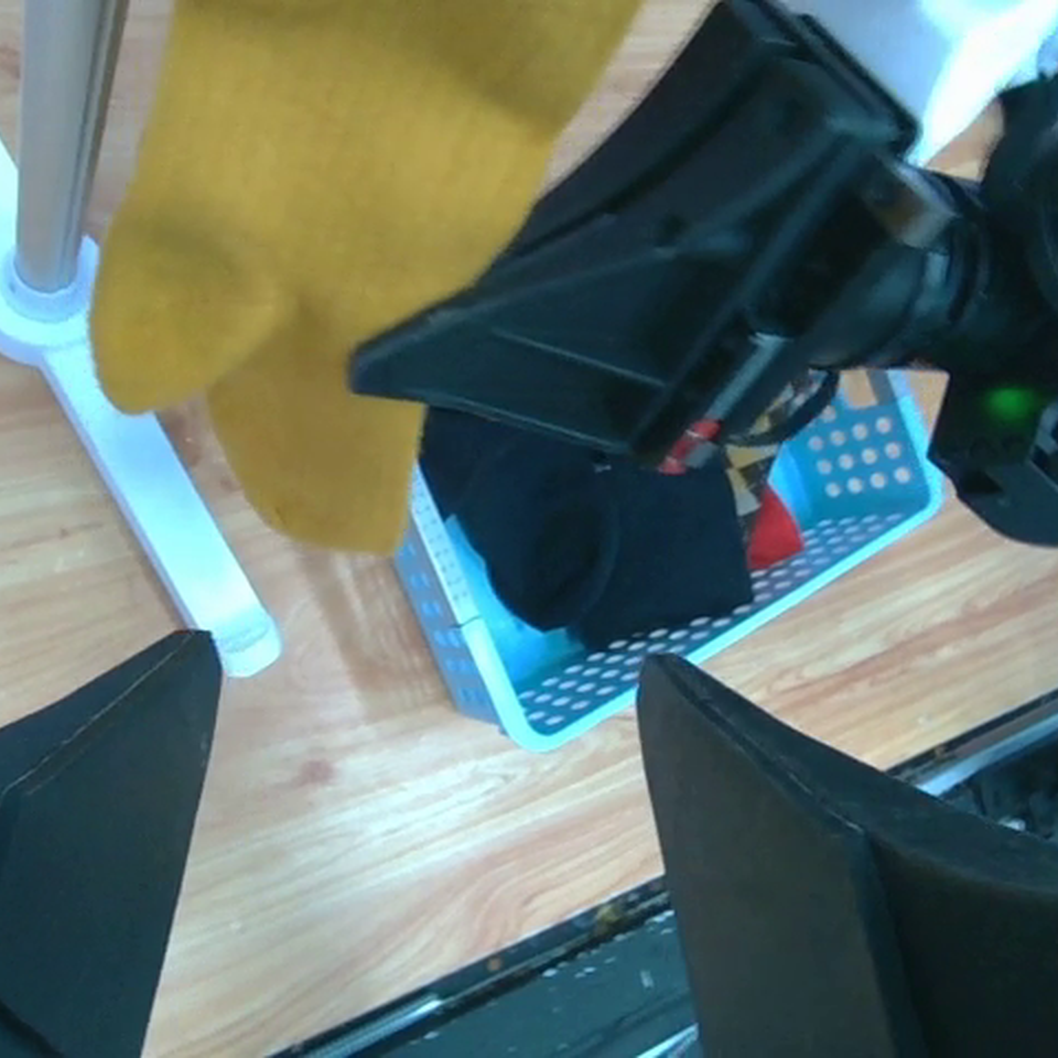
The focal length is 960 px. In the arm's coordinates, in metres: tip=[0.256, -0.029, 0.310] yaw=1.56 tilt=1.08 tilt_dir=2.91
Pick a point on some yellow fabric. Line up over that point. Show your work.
Yellow fabric: pixel (353, 126)
Spot straight below the gripper: (171, 675)
Offset right in the picture: about -0.004 m
Offset up in the picture: about 0.107 m
Picture right, in the arm's axes = (cos(yaw), sin(yaw)) = (cos(1.56), sin(1.56)) = (0.011, 1.000)
Picture up, in the arm's axes = (-sin(yaw), cos(yaw)) = (-1.000, 0.011)
Move = offset right * picture right + offset up * picture up = -0.004 * (0.011, 1.000) + 0.107 * (-1.000, 0.011) = (-0.107, -0.003) m
Goal = tip + move = (0.256, -0.029) + (-0.107, -0.003) = (0.149, -0.032) m
Distance to move = sqrt((-0.107)^2 + (-0.003)^2) = 0.107 m
Lined up before moving (within 0.02 m)? 0.107 >= 0.02, so no
